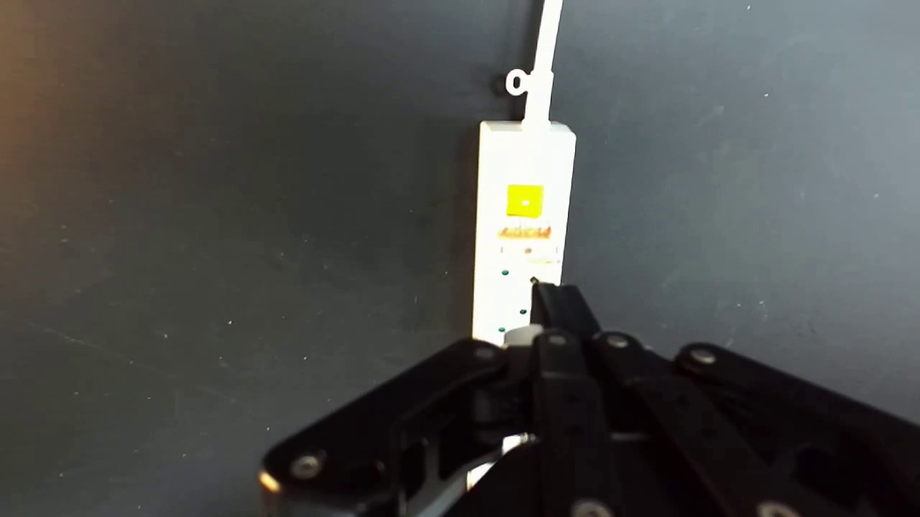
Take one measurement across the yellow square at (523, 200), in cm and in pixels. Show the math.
True size ~ 2.0 cm
Edge pixels: (507, 200), (542, 202)
Size in the image = sqrt((542 - 507)**2 + (202 - 200)**2) = 35 px
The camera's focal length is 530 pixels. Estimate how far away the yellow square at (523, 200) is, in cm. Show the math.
Distance from the camera = focal length * true size / size in the image = 530 * 2.0 / 35 = 30.3 cm
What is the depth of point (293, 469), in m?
0.084
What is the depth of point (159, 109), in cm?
30.3
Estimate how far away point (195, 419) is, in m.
0.393
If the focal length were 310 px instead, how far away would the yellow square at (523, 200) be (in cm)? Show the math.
Distance from the camera = focal length * true size / size in the image = 310 * 2.0 / 35 = 17.7 cm
